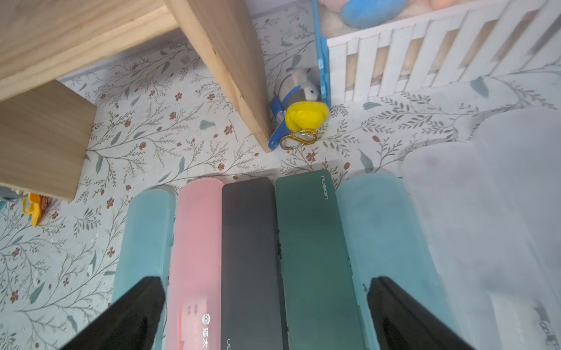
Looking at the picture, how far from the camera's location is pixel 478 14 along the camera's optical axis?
0.214 meters

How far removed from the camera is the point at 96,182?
0.389 metres

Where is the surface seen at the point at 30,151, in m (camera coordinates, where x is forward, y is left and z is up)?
(0.334, 0.407, 0.036)

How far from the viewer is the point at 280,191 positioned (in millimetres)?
279

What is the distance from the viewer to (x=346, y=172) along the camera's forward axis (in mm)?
293

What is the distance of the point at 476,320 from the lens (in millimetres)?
222

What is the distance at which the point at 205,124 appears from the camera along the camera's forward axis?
0.373 metres

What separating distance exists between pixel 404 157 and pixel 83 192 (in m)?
0.527

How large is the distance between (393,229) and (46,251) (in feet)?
1.787

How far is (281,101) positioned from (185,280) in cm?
25.2

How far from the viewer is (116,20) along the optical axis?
14.0 cm

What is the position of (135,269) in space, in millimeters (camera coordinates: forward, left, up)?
(301, 202, -121)

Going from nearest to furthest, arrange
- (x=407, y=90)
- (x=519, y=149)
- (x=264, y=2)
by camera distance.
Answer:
(x=519, y=149) → (x=407, y=90) → (x=264, y=2)

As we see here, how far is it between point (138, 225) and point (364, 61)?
36.9 cm

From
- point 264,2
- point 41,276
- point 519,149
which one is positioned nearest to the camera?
point 519,149

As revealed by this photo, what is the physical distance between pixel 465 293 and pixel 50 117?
2.090 ft

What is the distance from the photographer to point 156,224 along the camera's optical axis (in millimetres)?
319

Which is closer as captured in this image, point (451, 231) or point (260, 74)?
point (451, 231)

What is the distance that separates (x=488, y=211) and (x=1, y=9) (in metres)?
0.547

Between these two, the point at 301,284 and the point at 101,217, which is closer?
the point at 301,284

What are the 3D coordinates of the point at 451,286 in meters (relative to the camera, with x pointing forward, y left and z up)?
(0.233, -0.164, -0.100)

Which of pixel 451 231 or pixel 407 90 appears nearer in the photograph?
pixel 451 231

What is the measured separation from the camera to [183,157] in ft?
1.190
